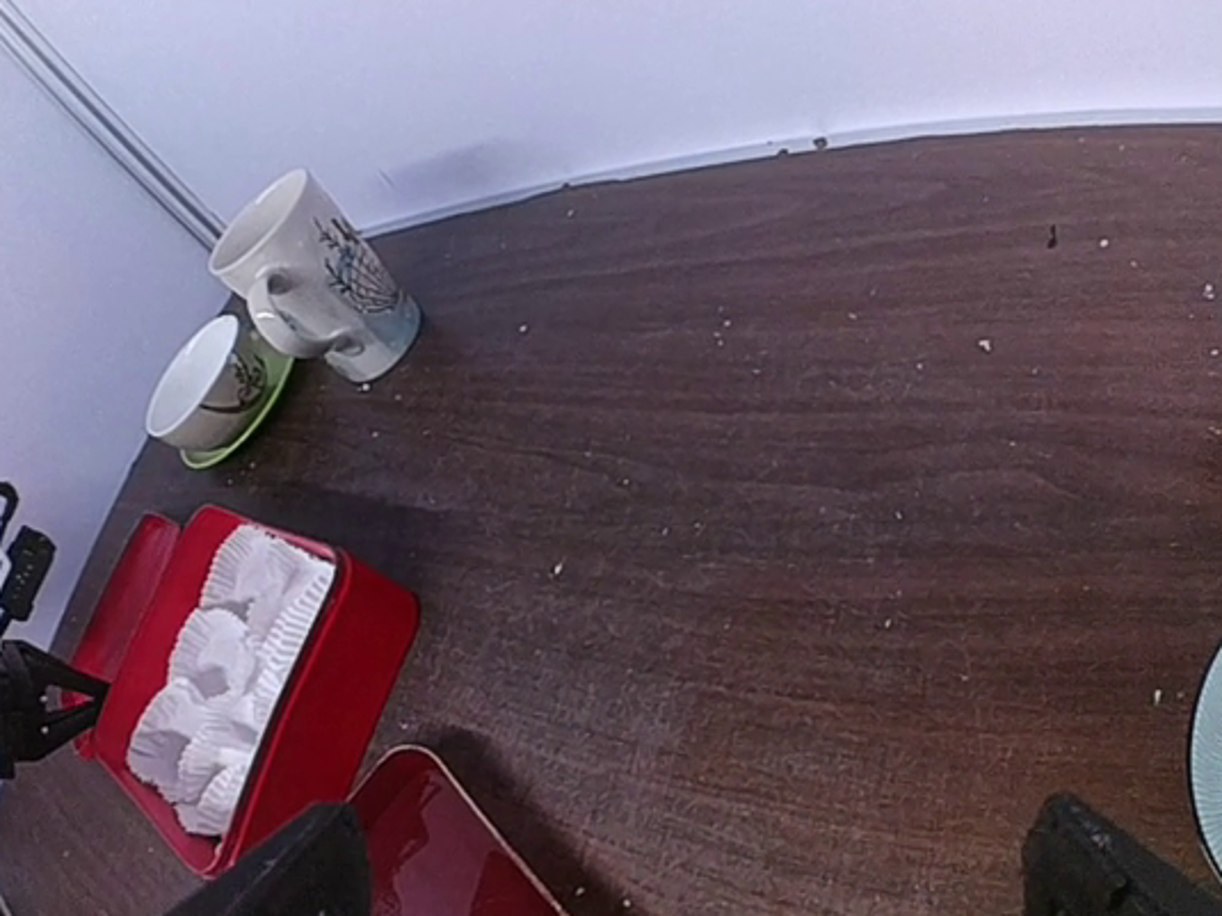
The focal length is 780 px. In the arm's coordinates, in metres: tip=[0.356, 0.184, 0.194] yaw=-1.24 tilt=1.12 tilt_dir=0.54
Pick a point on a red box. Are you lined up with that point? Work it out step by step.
Red box: at (327, 713)
Going straight down, the gripper lands at: (909, 899)
Offset right in the picture ~ -0.256 m
Offset up in the picture ~ 0.087 m
Picture right, in the arm's axes = (cos(yaw), sin(yaw)) = (cos(-1.24), sin(-1.24)) = (0.325, -0.946)
Picture up, in the arm's axes = (-sin(yaw), cos(yaw)) = (0.946, 0.325)
Move = offset right * picture right + offset up * picture up = -0.256 * (0.325, -0.946) + 0.087 * (0.946, 0.325) = (-0.001, 0.270) m
New position = tip + move = (0.356, 0.184) + (-0.001, 0.270) = (0.355, 0.454) m
Distance to move = sqrt((-0.001)**2 + 0.270**2) = 0.270 m
Lined up (within 0.02 m)? 0.270 >= 0.02, so no
